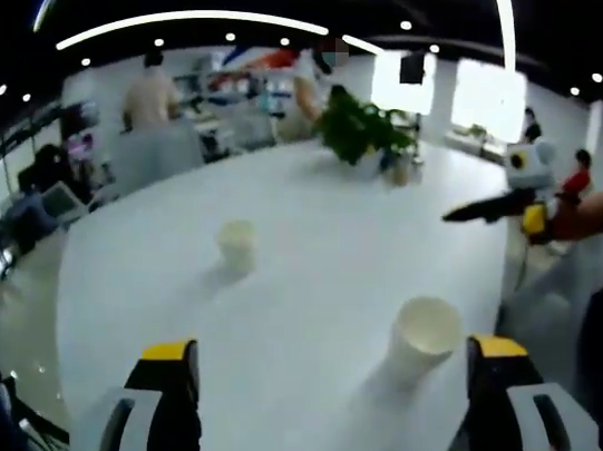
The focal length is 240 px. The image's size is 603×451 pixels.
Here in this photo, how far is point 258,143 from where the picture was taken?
2605 mm

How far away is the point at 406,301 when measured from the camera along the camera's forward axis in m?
0.352

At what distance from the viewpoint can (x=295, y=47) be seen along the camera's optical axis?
4805mm

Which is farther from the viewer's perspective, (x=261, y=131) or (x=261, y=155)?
(x=261, y=131)

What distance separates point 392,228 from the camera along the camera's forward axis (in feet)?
1.800

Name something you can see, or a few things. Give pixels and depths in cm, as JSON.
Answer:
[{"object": "potted plant", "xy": [360, 131], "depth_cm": 72.8}, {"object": "paper cup", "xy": [422, 340], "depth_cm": 18.2}, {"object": "white table", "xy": [313, 245], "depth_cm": 49.5}]

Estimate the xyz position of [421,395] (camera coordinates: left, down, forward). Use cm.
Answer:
(-14.5, 21.1, 21.0)

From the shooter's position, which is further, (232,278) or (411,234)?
(411,234)

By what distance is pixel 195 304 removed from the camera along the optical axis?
14.04 inches

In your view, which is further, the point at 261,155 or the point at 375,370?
the point at 261,155

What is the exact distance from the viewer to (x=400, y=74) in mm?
1865

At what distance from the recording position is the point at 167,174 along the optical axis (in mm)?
951

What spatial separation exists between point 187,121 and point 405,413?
4.153 feet

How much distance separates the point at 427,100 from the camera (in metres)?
4.261

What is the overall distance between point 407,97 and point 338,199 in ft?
17.469

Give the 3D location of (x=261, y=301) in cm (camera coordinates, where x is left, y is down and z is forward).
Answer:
(6.6, 12.1, 36.6)

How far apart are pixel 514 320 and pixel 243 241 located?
499mm

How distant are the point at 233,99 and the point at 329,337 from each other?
5175 mm
